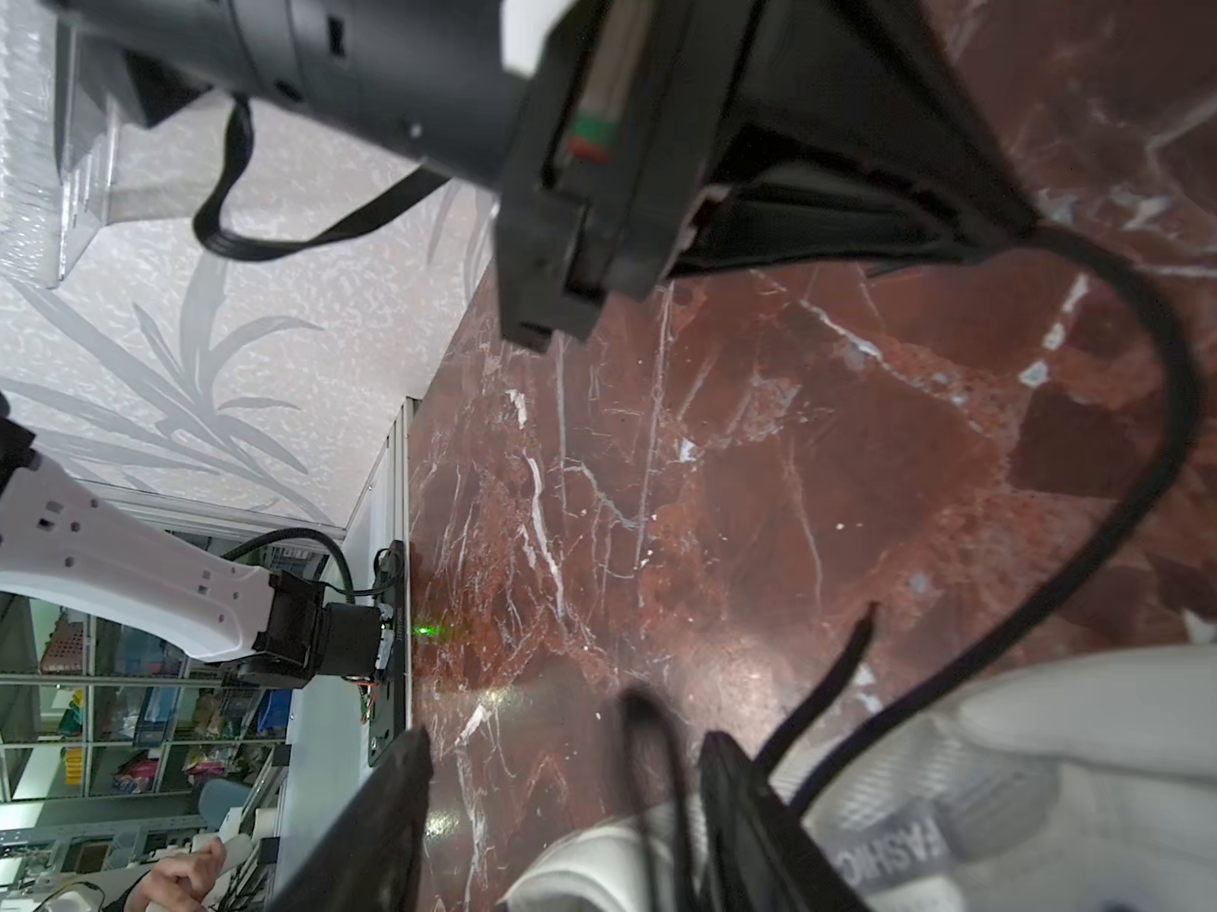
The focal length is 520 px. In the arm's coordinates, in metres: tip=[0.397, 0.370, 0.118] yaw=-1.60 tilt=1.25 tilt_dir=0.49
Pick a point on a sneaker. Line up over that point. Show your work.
Sneaker: pixel (1111, 749)
Going straight down, the gripper lands at: (859, 752)
Gap right in the picture ≈ 0.063 m
Gap up in the picture ≈ 0.000 m
Picture right, in the arm's axes = (cos(yaw), sin(yaw)) = (cos(-1.60), sin(-1.60)) = (-0.029, -1.000)
Picture up, in the arm's axes = (-sin(yaw), cos(yaw)) = (1.000, -0.029)
Move = gap right * picture right + gap up * picture up = 0.063 * (-0.029, -1.000) + 0.000 * (1.000, -0.029) = (-0.002, -0.063) m
Target = tip + move = (0.397, 0.370) + (-0.002, -0.063) = (0.395, 0.307) m
Length of the move = sqrt((-0.002)^2 + (-0.063)^2) = 0.063 m
Lined up to begin with (within 0.02 m)? 0.063 >= 0.02, so no
